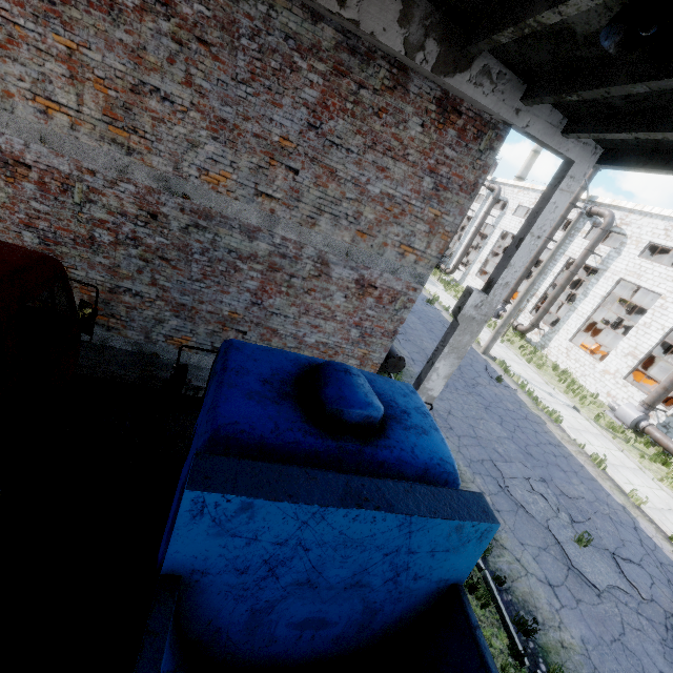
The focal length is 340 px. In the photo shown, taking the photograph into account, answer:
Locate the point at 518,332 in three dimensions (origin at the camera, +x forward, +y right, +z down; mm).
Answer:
(27219, 14758, -298)

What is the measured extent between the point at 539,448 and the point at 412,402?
11.2m

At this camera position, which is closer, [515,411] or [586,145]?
[586,145]

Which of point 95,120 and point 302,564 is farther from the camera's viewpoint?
point 95,120

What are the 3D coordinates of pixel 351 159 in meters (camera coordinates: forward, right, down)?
(6.10, 0.28, -3.21)

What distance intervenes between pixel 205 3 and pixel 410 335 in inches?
586

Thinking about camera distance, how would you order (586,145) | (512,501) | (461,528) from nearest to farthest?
(461,528) → (586,145) → (512,501)

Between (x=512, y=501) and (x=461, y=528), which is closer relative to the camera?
(x=461, y=528)

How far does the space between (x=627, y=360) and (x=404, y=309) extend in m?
20.7

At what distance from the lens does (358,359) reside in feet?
27.5

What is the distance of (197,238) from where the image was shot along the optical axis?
638cm

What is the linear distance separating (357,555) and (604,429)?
1984 cm

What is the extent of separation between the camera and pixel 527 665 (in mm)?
5750

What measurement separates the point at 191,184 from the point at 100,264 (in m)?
2.36

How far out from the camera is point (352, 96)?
5621 mm

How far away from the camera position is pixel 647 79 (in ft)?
11.5

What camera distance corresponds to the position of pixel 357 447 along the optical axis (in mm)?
3350

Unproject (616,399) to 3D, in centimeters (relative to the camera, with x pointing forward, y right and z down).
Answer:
(2058, 1714, 383)

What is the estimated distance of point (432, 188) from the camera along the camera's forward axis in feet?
21.6

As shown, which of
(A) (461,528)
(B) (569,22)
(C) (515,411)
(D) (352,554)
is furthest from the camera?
(C) (515,411)

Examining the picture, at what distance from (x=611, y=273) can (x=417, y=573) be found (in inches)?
1078

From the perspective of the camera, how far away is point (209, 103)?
5383 millimetres

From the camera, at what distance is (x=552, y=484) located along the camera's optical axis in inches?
434
